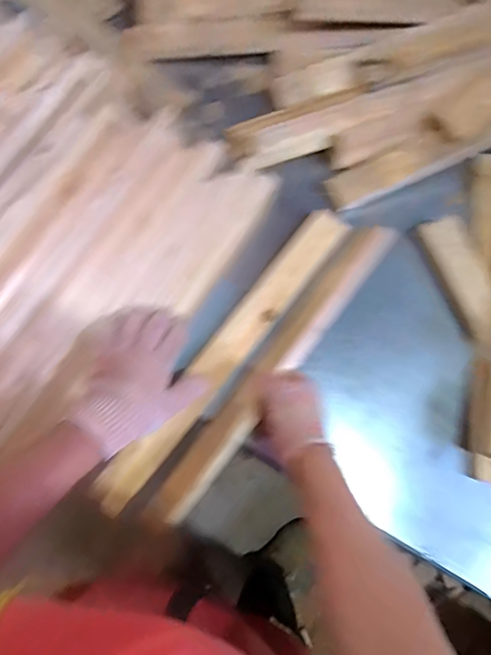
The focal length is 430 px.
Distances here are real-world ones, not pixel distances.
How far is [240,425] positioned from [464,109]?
0.56 metres

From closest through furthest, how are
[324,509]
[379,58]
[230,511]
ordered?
[324,509] < [379,58] < [230,511]

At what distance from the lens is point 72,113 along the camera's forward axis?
57.5 centimetres

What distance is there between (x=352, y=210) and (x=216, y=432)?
395 millimetres

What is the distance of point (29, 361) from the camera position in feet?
1.75

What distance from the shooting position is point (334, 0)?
0.69m

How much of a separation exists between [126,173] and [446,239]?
0.46m

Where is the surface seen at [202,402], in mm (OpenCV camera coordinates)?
(-56, 97, 545)

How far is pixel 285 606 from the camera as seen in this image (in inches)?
28.31

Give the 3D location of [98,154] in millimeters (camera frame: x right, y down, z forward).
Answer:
(-202, -236, 592)

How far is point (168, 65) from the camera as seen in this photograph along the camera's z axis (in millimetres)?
703

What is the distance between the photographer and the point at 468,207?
2.148ft

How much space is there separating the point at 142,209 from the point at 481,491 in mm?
599

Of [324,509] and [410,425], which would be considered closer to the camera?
[324,509]

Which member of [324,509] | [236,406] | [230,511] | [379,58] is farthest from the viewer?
[230,511]

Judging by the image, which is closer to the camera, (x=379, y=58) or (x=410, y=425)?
(x=410, y=425)

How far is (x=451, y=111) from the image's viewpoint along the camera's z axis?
2.091ft

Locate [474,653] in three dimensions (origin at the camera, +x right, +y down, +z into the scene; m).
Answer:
(0.575, 0.820, 1.038)

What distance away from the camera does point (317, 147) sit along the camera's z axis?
66.0 centimetres

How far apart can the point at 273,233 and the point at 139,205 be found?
20.0 centimetres

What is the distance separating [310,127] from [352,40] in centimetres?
16.7

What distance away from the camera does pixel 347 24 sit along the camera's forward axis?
0.69 m

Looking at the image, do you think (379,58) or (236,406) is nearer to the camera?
(236,406)
